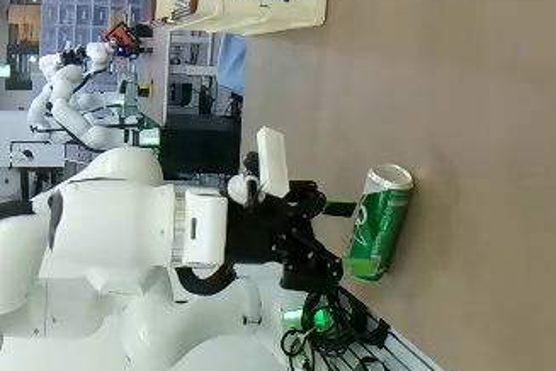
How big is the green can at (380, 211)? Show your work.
Physical size ≈ 14.1 cm
Edge pixels: (359, 278), (396, 165)
Apparent size = √((396 - 359)² + (278 - 165)²) = 119 px
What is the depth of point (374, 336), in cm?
100.0
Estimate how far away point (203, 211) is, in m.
0.61
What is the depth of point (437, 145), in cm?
62.5
